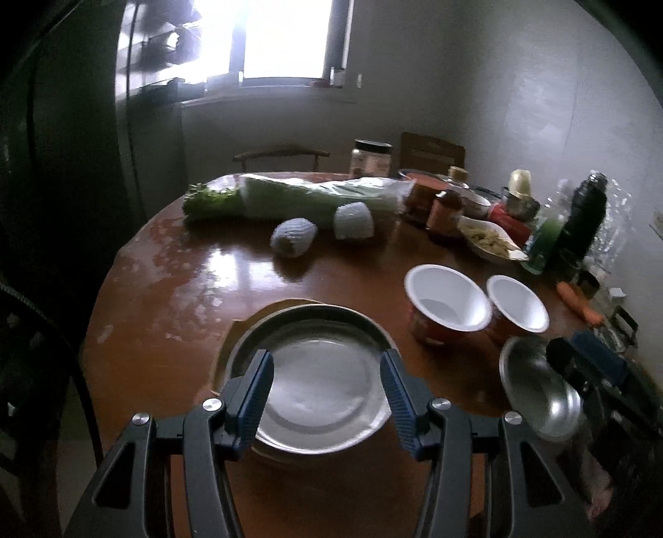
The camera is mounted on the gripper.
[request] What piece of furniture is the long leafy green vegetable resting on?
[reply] A brown table
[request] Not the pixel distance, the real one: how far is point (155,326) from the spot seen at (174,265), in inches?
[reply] roughly 4.8 inches
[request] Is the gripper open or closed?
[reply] The gripper is open.
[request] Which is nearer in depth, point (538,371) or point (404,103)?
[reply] point (538,371)
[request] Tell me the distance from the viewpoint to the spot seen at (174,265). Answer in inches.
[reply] roughly 13.2 inches
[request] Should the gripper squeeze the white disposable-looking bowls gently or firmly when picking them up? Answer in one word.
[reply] Gently
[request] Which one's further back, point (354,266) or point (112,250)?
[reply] point (112,250)
